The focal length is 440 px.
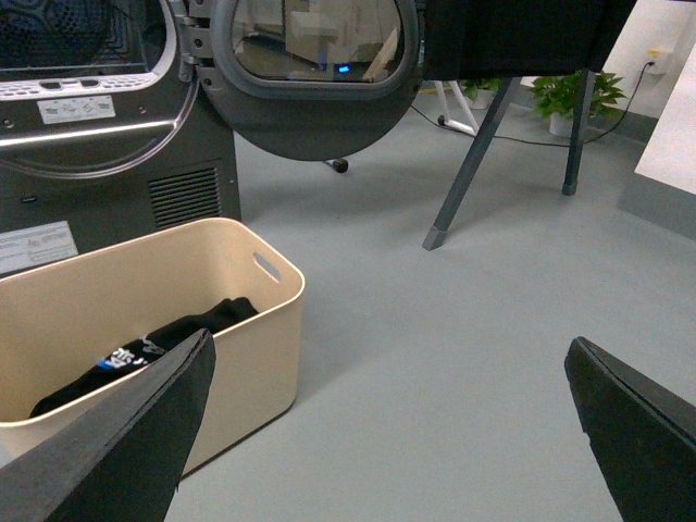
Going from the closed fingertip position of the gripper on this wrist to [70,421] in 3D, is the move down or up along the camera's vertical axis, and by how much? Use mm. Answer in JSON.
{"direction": "down", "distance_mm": 122}

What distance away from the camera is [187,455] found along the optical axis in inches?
3.46

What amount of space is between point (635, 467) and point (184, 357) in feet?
0.291

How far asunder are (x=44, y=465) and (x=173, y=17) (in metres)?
0.997

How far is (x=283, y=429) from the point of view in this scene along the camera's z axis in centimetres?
67.5

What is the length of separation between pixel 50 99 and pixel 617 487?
1031mm

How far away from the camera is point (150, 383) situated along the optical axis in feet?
0.257

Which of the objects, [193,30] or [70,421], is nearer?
[70,421]

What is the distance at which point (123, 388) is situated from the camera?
7.7 centimetres

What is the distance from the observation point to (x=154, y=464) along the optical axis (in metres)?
0.077

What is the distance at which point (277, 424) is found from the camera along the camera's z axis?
681 mm

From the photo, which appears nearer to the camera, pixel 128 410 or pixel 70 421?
pixel 128 410

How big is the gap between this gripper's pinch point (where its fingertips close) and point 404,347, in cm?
77.0

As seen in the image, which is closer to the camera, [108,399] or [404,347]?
[108,399]

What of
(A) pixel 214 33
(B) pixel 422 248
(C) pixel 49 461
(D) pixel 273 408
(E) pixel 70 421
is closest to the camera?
(C) pixel 49 461

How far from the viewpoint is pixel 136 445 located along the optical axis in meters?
0.070

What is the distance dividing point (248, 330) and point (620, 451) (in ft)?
1.538

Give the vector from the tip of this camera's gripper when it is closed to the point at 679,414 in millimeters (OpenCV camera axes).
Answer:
(48, 4, -28)

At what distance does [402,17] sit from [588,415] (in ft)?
3.445

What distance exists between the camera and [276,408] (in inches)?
26.23

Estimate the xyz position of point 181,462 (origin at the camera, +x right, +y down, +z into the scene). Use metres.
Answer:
(-0.034, 0.040, 0.087)

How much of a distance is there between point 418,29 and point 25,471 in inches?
43.09

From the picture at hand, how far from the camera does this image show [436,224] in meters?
1.201

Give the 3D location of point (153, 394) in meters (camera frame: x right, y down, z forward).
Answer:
(-0.034, 0.022, 0.076)

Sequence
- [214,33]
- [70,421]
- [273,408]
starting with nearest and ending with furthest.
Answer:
1. [70,421]
2. [273,408]
3. [214,33]

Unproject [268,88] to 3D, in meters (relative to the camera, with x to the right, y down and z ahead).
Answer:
(-0.167, -0.376, 0.911)

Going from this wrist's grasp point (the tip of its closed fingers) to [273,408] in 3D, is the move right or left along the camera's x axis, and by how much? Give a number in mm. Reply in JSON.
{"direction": "left", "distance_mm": 121}
